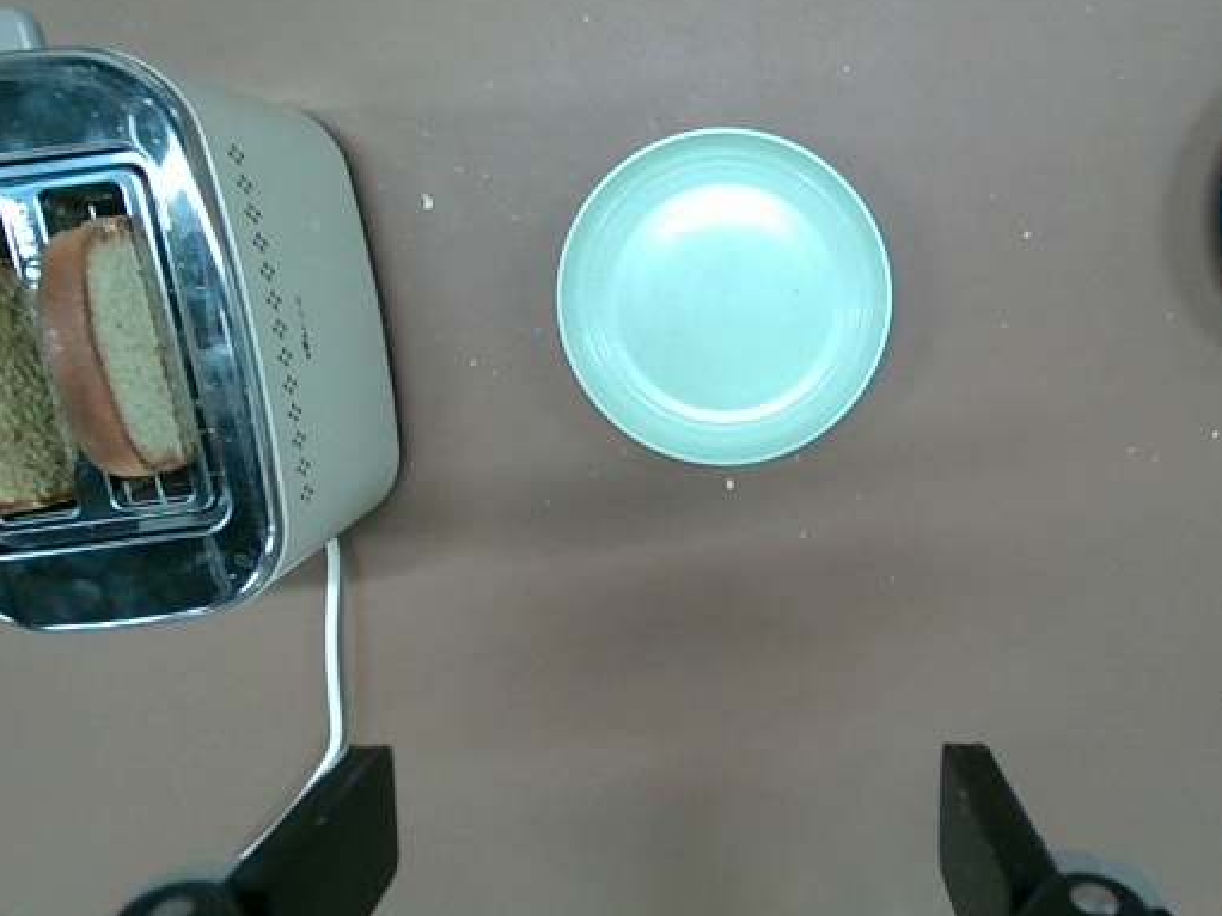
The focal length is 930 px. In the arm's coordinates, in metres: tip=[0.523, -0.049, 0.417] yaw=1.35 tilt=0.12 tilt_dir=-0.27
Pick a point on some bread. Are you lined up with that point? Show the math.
Bread: at (125, 398)
Where the gripper would land: (716, 378)
Gap right in the image ~ -0.228 m
Gap up in the image ~ 0.032 m, after correcting for the viewing angle (in raw pixels, the point is below the landing spot)
Image right, in the arm's axes = (cos(yaw), sin(yaw)) = (cos(1.35), sin(1.35)) = (0.219, 0.976)
Image up, in the arm's axes = (-sin(yaw), cos(yaw)) = (-0.976, 0.219)
Move = gap right * image right + gap up * image up = -0.228 * (0.219, 0.976) + 0.032 * (-0.976, 0.219) = (-0.081, -0.216) m
New position = tip + move = (0.523, -0.049) + (-0.081, -0.216) = (0.442, -0.265) m
Distance to move = sqrt((-0.081)**2 + (-0.216)**2) = 0.231 m
Lined up (within 0.02 m)? 0.231 >= 0.02, so no
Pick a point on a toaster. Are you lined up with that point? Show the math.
Toaster: at (235, 190)
Where the gripper would land: (716, 378)
Gap right in the image ~ -0.207 m
Gap up in the image ~ 0.113 m
Image right, in the arm's axes = (cos(yaw), sin(yaw)) = (cos(1.35), sin(1.35)) = (0.219, 0.976)
Image up, in the arm's axes = (-sin(yaw), cos(yaw)) = (-0.976, 0.219)
Move = gap right * image right + gap up * image up = -0.207 * (0.219, 0.976) + 0.113 * (-0.976, 0.219) = (-0.156, -0.177) m
New position = tip + move = (0.523, -0.049) + (-0.156, -0.177) = (0.367, -0.226) m
Distance to move = sqrt((-0.156)**2 + (-0.177)**2) = 0.236 m
Lined up (within 0.02 m)? 0.236 >= 0.02, so no
